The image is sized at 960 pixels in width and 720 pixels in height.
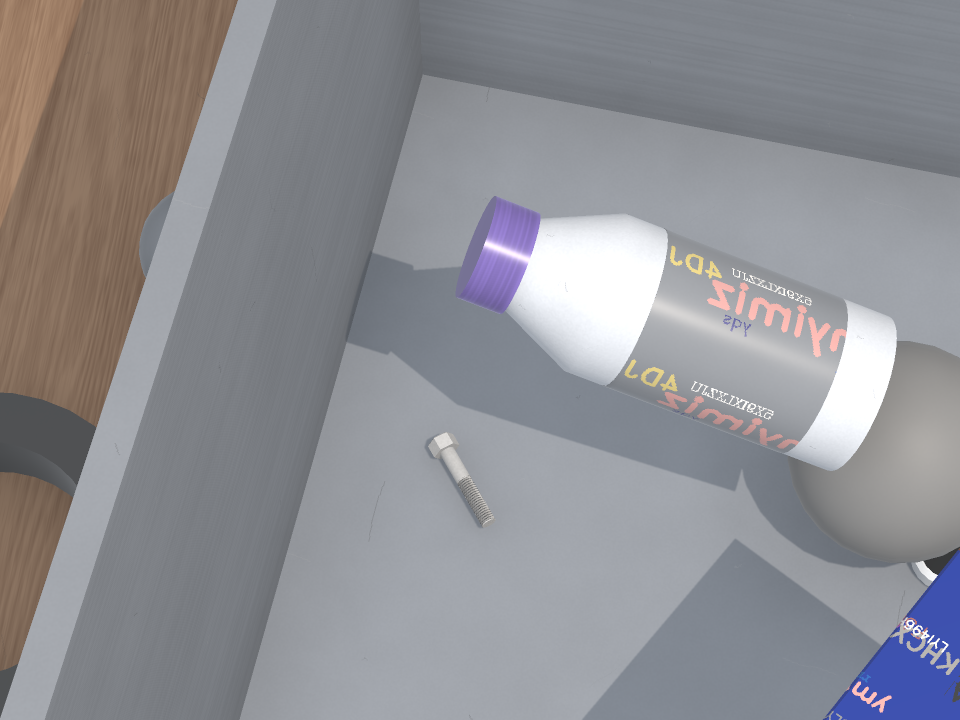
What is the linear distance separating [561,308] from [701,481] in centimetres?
12.7

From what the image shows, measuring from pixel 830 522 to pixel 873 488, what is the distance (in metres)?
0.022

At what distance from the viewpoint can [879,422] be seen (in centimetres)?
65.6

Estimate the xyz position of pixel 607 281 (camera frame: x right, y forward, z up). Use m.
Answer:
(0.034, 0.611, 0.021)

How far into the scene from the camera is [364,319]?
2.448ft

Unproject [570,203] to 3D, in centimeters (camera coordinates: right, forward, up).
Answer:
(3.0, 76.5, 5.2)

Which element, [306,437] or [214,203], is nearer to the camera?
[214,203]

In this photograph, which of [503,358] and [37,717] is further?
[503,358]

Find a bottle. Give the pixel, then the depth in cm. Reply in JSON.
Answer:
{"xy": [687, 327], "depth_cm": 61.3}

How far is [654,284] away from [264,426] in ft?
0.378

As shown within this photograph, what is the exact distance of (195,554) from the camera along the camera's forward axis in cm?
57.6

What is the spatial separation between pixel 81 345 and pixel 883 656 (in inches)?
12.90

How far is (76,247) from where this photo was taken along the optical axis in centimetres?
76.2

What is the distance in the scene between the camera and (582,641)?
698mm

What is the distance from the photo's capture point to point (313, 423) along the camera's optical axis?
27.99 inches

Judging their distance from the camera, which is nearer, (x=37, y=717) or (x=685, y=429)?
(x=37, y=717)

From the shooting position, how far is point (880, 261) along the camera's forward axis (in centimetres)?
75.5

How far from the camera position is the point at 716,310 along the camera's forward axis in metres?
0.615
